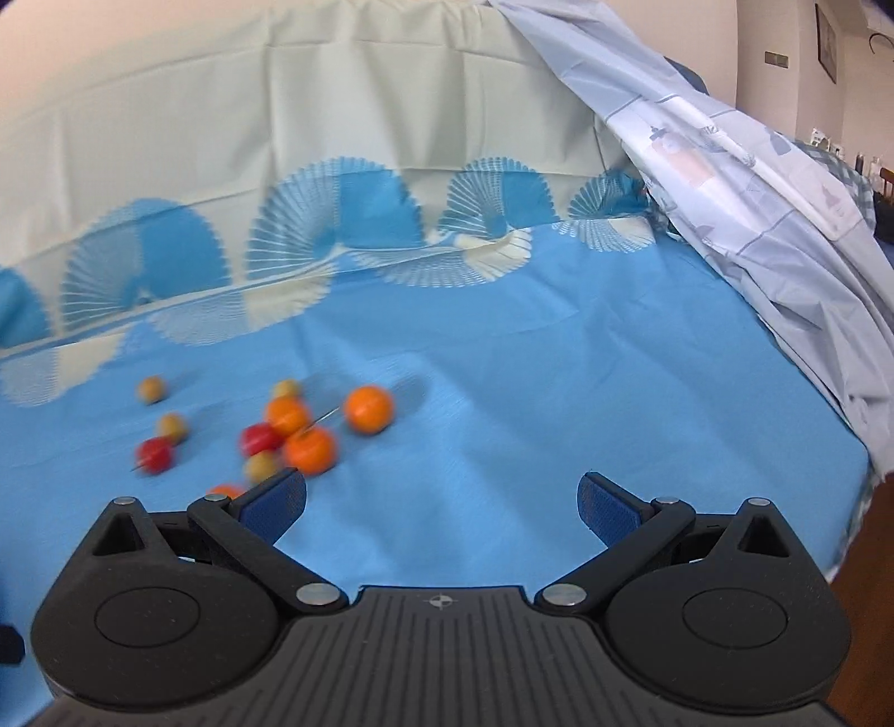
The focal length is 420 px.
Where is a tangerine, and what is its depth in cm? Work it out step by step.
Location: (367, 410)
Opposite edges: (343, 410), (394, 410)
Size in pixels = 394 - 343 = 51 px
True size ~ 4.0 cm
Distance from the camera = focal length * true size / size in pixels = 420 * 4.0 / 51 = 32.9 cm
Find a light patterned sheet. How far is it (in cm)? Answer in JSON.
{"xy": [755, 224], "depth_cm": 49.9}
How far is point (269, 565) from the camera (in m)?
0.063
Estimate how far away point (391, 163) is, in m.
0.540
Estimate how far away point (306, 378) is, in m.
0.374
